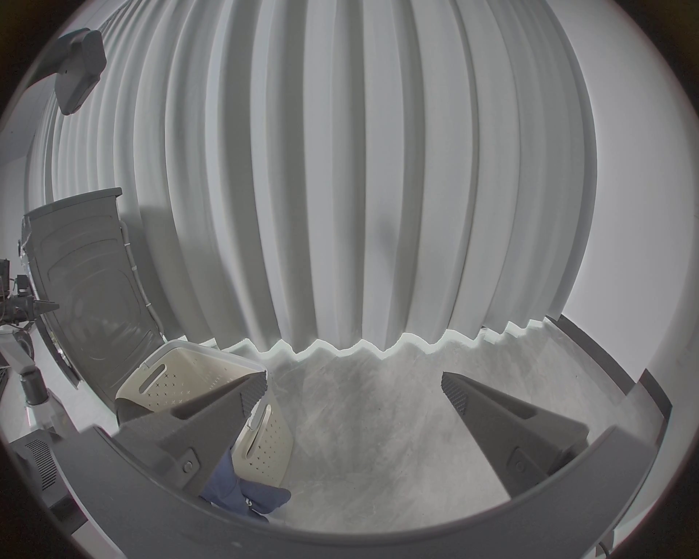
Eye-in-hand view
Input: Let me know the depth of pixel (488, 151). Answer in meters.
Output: 0.525 m
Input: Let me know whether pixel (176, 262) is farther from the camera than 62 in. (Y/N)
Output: N
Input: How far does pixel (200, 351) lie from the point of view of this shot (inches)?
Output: 15.9 in
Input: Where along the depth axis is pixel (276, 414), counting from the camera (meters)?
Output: 0.374 m
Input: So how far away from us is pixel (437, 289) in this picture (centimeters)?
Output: 73.5 cm
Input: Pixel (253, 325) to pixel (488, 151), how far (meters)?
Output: 1.164 m
